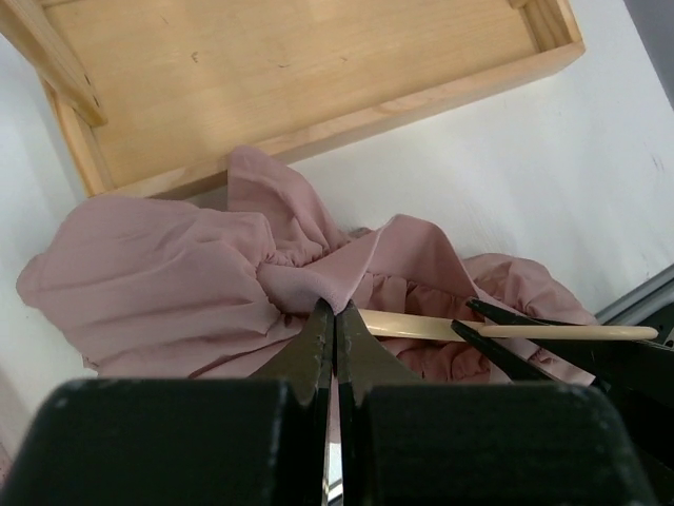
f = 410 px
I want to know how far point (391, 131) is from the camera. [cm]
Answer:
~47.9 cm
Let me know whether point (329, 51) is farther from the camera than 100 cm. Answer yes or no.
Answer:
no
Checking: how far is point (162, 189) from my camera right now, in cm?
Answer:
~37.1 cm
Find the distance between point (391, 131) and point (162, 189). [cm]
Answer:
~26.0 cm
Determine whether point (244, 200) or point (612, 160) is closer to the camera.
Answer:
point (244, 200)
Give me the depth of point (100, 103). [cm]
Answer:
~40.8 cm
